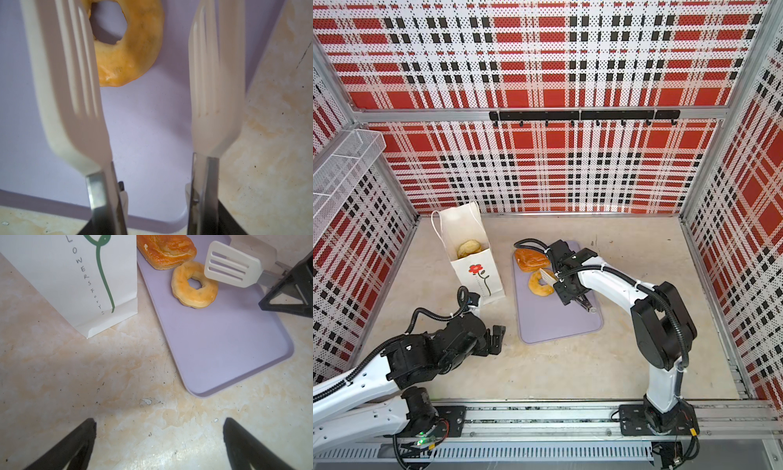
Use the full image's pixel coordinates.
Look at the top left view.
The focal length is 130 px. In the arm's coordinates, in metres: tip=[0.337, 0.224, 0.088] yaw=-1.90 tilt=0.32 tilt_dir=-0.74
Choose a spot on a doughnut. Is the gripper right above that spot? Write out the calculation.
Doughnut: pixel (131, 51)
Where the gripper would land: (150, 147)
Error right in the picture ≈ -0.017 m
Error up in the picture ≈ 0.099 m
Picture right, in the arm's axes = (cos(yaw), sin(yaw)) = (cos(-1.90), sin(-1.90)) = (-0.323, -0.946)
Picture up, in the arm's axes = (-sin(yaw), cos(yaw)) = (0.946, -0.323)
Move = error right * picture right + error up * picture up = -0.017 * (-0.323, -0.946) + 0.099 * (0.946, -0.323) = (0.099, -0.016) m
Goal = tip + move = (0.337, 0.224) + (0.099, -0.016) = (0.436, 0.208) m
Distance to move = sqrt(0.099^2 + (-0.016)^2) = 0.100 m
Lined up (within 0.02 m)? 0.100 >= 0.02, so no
